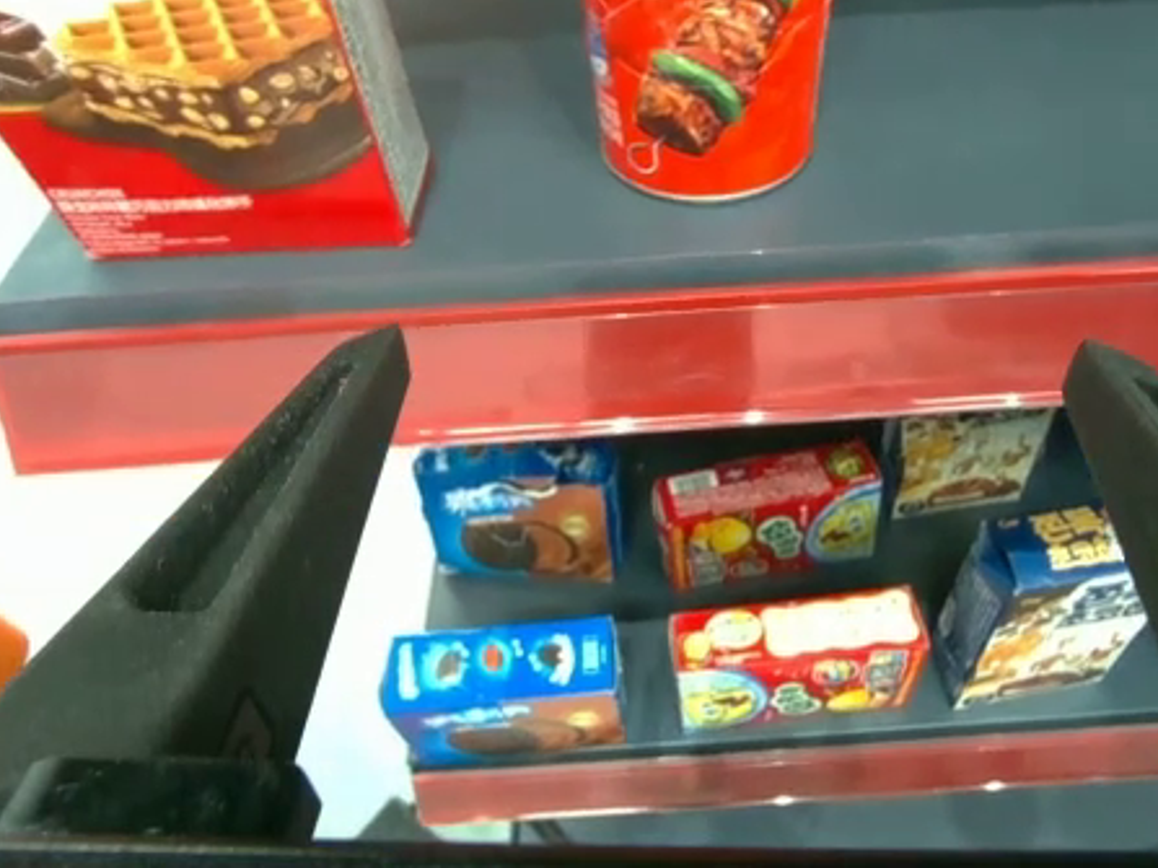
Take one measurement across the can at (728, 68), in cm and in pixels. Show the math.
Actual size ≈ 6.1 cm
Edges: (591, 68), (819, 68)
Apparent size = 819 − 591 = 228 px
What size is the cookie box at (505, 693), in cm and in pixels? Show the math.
Actual size ≈ 13.1 cm
Edges: (382, 705), (619, 682)
Apparent size = √((619 − 382)² + (705 − 682)²) = 238 px
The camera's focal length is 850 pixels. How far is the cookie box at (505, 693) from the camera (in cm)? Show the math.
Distance from the camera = focal length × actual size ÷ apparent size = 850 × 13.1 ÷ 238 = 46.8 cm
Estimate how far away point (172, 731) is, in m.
0.069
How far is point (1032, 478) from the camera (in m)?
0.609
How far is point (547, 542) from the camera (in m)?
0.575
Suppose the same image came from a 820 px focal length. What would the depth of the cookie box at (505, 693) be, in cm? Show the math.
Distance from the camera = focal length × actual size ÷ apparent size = 820 × 13.1 ÷ 238 = 45.1 cm
